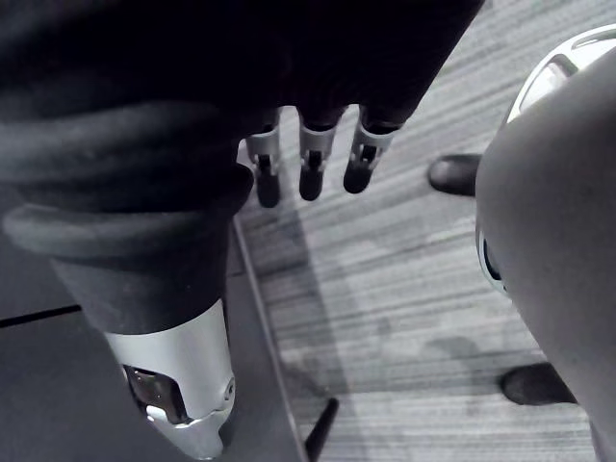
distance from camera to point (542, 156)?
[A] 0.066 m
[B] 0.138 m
B
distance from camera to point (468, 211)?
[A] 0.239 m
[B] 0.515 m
B
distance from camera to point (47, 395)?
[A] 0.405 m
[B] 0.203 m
B
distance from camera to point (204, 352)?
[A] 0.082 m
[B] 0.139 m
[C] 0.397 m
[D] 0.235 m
A
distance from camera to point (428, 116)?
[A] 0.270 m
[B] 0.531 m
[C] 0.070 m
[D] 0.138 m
B
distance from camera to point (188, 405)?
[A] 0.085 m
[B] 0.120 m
A
